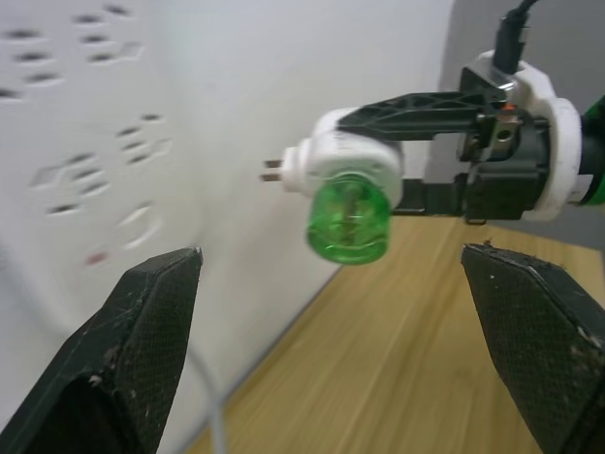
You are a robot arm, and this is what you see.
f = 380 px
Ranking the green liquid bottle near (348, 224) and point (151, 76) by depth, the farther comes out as the green liquid bottle near (348, 224).
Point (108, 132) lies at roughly 0.14 m from the camera.
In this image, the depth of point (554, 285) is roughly 0.07 m.
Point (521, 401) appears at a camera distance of 0.08 m.
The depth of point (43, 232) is 0.13 m.
